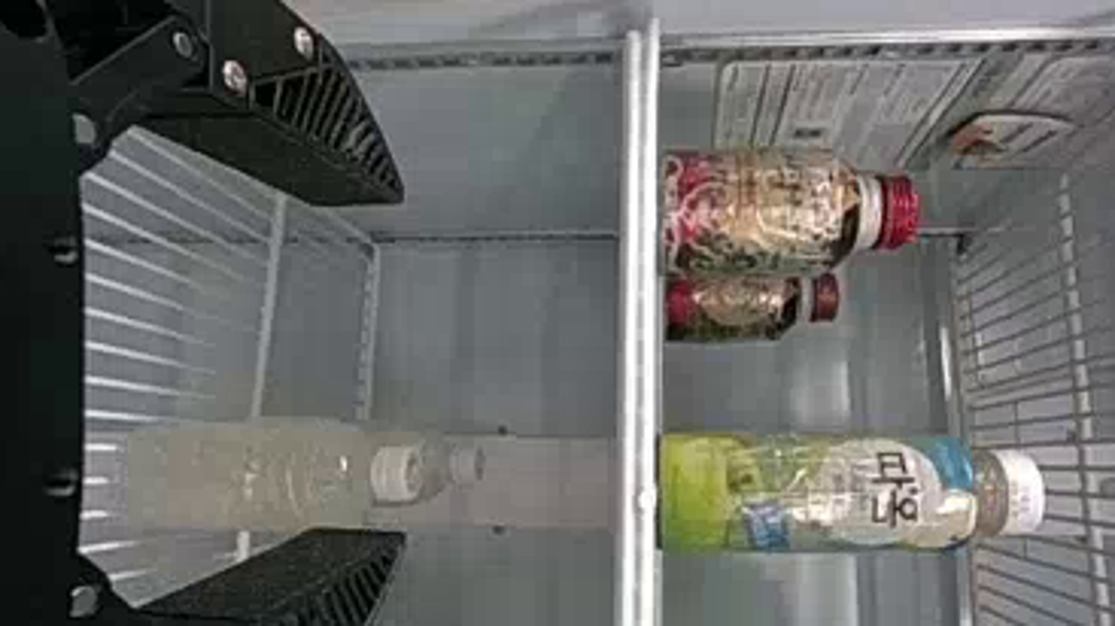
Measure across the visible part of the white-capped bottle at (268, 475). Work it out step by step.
Physical span: about 20.7 cm
Opposite edges: (129, 475), (481, 475)
Span in the image = 481 - 129 = 352 px
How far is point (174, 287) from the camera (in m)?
0.648
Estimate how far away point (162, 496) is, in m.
0.350
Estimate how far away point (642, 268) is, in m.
0.283
